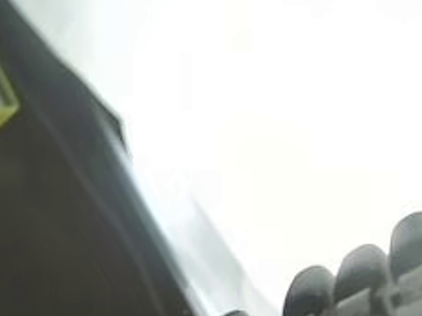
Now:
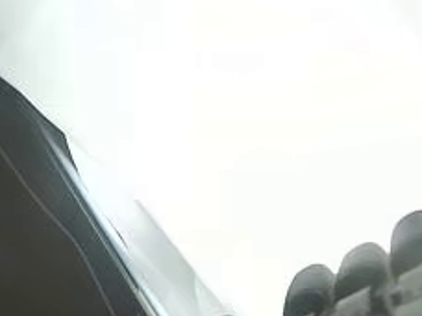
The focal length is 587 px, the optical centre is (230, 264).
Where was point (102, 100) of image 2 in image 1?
[164, 91]
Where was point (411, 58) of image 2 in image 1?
out of view
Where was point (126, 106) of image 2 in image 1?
[189, 98]
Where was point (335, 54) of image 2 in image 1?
[417, 55]
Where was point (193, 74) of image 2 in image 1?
[262, 68]
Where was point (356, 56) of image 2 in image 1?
out of view
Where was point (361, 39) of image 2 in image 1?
out of view
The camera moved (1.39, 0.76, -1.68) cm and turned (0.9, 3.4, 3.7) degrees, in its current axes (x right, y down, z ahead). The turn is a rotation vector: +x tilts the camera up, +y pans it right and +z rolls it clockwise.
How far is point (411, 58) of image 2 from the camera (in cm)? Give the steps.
Match in image 1: out of view, so can't triangulate
Depth by eye: about 32.6 cm
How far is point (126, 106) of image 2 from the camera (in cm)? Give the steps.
Match in image 1: (189, 98)
Lens distortion: small
With the camera's turn undone = (189, 98) rotated by (-0.9, -3.4, -3.7) degrees = (144, 111)
Shift in x = 144 - 126 = 18 px
Pixels from centre = 144 - 230 = -86 px
Depth = (focal length * move right - pixels from centre * move ahead) / shift = (587 * 1.39 - (-86) * (-1.68)) / 18 = (815.93 - 144.48) / 18 = 671.45 / 18 = 37.3 cm
